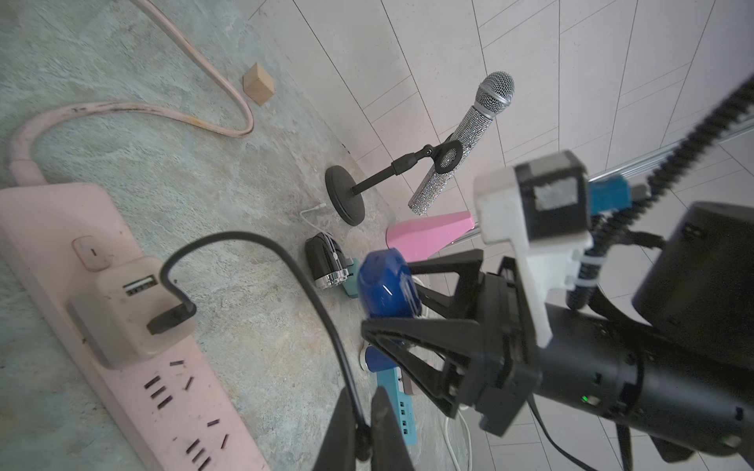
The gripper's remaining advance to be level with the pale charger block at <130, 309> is 1.8in.
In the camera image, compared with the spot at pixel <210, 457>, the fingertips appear higher.
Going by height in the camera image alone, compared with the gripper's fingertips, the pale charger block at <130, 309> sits higher.
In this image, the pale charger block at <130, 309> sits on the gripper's left.
